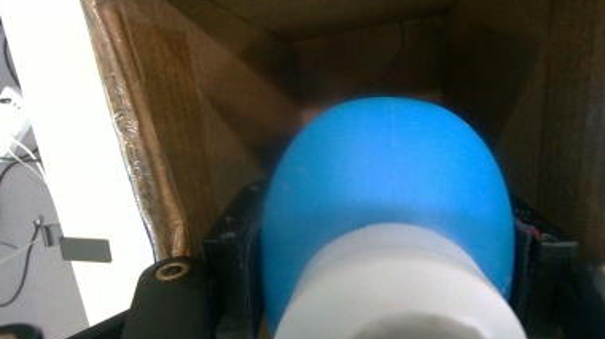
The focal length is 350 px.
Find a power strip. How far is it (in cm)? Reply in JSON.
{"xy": [15, 123], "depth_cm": 100.2}
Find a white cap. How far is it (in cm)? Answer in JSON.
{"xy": [411, 330], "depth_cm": 4.8}
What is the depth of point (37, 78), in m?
0.265
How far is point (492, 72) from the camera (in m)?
0.115
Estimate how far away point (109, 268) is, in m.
0.304
